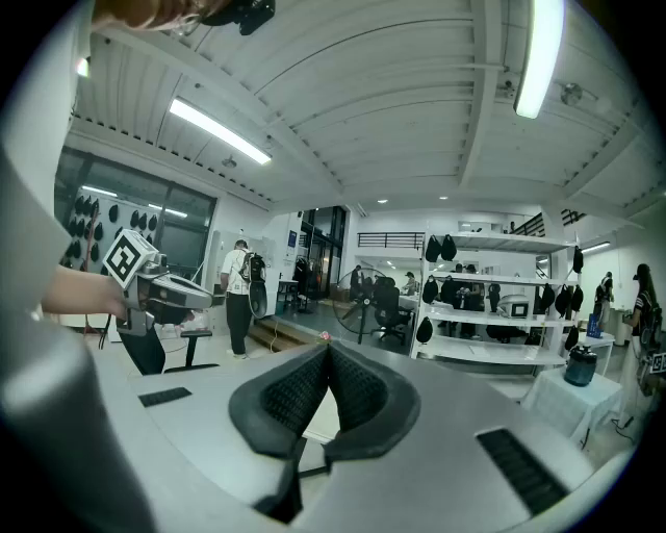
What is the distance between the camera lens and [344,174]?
7.625ft

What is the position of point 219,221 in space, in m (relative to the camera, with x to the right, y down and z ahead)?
(-2.024, -0.785, 2.432)

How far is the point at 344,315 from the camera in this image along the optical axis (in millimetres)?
1752

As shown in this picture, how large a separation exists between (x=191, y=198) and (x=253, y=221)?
1271mm

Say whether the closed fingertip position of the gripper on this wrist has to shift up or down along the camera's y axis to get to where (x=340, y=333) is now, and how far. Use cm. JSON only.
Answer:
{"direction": "down", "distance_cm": 115.1}

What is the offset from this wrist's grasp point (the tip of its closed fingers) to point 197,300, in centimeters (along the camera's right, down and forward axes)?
(-20.9, 0.4, 9.9)

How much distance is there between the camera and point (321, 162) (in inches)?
81.96

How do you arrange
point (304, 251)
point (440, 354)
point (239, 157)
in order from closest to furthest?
point (440, 354)
point (239, 157)
point (304, 251)

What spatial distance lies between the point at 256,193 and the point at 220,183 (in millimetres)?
781

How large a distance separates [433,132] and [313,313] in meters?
3.944

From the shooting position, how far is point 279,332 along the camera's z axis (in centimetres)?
251.0

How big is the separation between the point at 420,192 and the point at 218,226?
11.282ft

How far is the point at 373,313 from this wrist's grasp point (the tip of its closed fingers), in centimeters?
269.6

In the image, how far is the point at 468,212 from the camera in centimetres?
383.9

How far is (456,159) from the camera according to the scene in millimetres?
1497

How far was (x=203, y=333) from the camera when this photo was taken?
2.987 ft

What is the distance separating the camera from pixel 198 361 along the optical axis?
4.544ft

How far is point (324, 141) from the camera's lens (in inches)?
66.04

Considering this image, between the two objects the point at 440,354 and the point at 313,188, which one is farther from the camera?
the point at 313,188

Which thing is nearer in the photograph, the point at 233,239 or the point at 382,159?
the point at 382,159

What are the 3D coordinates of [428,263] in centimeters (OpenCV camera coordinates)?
(97.5, -0.9, 144.2)

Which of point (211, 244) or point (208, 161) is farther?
point (211, 244)

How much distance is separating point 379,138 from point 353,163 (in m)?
0.581

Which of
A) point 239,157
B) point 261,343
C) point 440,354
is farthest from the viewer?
point 261,343

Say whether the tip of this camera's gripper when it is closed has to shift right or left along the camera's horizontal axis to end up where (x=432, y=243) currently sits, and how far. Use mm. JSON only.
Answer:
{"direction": "right", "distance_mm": 1016}

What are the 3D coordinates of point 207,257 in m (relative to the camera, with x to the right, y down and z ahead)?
(-2.200, -0.127, 2.375)

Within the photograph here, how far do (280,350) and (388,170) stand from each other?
3107mm
